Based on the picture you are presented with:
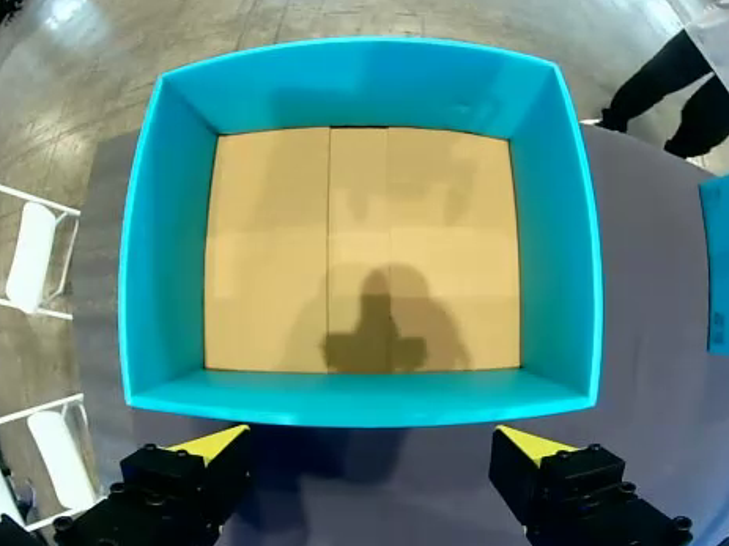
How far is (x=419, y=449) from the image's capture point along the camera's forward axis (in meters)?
0.33

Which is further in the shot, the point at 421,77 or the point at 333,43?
the point at 421,77

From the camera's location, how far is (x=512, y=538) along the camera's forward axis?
0.31m

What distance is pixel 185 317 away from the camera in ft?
1.00

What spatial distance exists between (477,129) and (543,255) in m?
0.17

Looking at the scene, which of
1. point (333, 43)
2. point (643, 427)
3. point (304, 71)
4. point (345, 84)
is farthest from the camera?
point (643, 427)

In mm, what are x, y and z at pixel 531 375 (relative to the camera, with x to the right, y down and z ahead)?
(164, 98, 287)

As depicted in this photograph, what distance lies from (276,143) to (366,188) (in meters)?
0.12

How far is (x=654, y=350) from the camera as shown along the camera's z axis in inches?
12.95

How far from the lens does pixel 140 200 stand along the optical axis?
0.762 feet

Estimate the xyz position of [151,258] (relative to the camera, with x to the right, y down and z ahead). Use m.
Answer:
(-0.187, -0.017, 0.252)

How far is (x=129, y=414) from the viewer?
1.114ft

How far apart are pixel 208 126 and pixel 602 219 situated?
1.643 feet

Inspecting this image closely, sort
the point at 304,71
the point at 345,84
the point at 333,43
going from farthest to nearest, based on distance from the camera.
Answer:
the point at 345,84, the point at 304,71, the point at 333,43

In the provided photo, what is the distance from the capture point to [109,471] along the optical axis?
33.2 cm

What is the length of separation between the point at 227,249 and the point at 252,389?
165 mm

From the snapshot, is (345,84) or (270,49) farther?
(345,84)

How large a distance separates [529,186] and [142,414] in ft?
1.78

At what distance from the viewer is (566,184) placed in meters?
0.24

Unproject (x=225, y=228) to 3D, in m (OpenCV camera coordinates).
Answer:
(-0.156, -0.052, 0.353)

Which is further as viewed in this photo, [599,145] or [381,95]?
[599,145]

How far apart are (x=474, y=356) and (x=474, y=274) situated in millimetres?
87

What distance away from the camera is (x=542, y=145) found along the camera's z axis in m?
0.27
